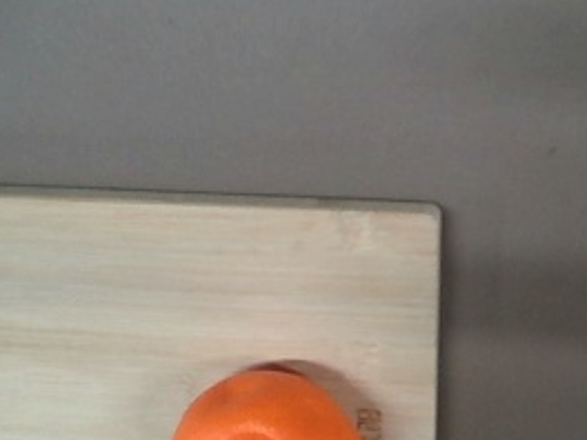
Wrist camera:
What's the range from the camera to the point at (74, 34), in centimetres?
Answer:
34.4 centimetres.
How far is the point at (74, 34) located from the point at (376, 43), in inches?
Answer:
4.6 inches.
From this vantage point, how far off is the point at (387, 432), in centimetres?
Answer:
35.2 centimetres.
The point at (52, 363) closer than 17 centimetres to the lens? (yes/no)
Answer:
No.
